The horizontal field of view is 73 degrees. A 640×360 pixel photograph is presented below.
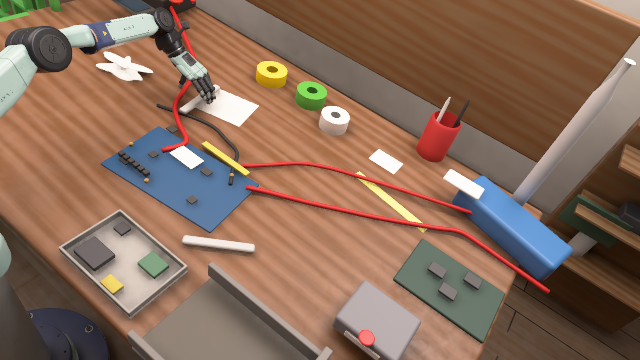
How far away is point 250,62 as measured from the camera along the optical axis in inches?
66.54

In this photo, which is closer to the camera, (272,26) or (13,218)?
(13,218)

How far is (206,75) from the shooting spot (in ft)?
4.504

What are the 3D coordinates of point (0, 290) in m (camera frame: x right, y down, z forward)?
(-0.762, 0.263, 1.029)

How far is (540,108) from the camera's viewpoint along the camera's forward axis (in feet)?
4.928

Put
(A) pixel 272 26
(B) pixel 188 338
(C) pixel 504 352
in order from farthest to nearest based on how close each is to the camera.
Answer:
1. (A) pixel 272 26
2. (C) pixel 504 352
3. (B) pixel 188 338

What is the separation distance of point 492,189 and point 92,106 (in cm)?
126.7

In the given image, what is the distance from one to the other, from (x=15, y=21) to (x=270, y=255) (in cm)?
132.6

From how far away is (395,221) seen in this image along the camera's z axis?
125.1 centimetres

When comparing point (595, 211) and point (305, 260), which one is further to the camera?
point (595, 211)

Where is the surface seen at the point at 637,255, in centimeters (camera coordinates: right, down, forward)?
(131.2, 31.2, 178.3)

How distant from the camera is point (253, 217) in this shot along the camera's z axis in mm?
1173

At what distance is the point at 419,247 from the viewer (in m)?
1.203

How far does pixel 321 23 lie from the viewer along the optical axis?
72.91 inches

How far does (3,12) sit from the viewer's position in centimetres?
196.5

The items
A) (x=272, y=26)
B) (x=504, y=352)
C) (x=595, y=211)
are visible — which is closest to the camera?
(x=595, y=211)

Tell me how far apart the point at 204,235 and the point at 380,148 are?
681 millimetres

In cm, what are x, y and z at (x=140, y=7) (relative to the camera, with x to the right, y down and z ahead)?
(-67.2, -64.6, 161.5)

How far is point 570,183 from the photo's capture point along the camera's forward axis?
239.8cm

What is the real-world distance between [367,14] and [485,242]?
0.988 meters

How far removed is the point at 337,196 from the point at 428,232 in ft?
0.940

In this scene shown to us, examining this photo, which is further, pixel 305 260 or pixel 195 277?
pixel 305 260

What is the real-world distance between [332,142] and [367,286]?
1.935 feet
